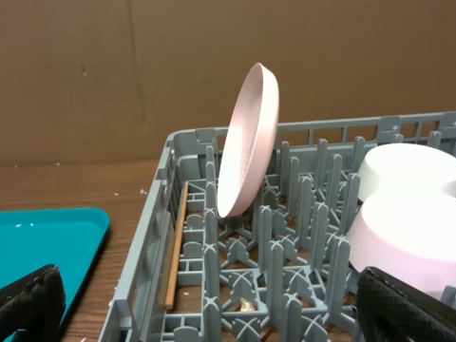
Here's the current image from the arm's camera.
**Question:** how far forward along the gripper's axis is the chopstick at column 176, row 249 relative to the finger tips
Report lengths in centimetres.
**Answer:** 21.0 centimetres

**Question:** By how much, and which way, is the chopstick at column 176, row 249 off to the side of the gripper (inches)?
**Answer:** Left by 1.5 inches

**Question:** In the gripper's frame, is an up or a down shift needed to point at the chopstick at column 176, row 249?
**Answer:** Down

